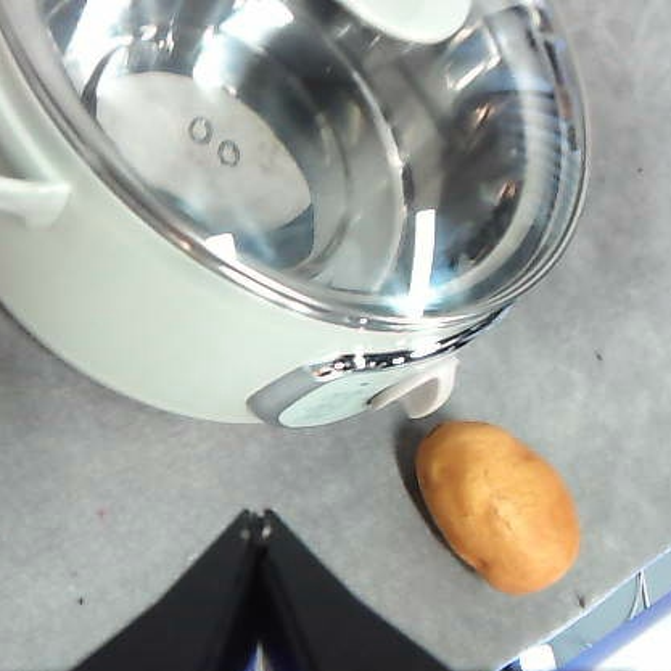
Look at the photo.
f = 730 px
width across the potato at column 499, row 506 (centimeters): 6.5
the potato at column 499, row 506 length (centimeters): 9.3
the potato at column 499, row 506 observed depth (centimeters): 35.5
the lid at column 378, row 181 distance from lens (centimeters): 38.1
